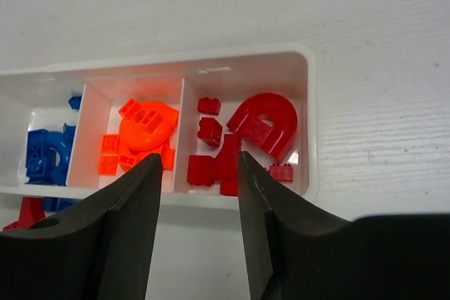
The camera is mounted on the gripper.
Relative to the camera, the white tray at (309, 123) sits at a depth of 181mm.
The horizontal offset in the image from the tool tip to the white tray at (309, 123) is 60mm right.
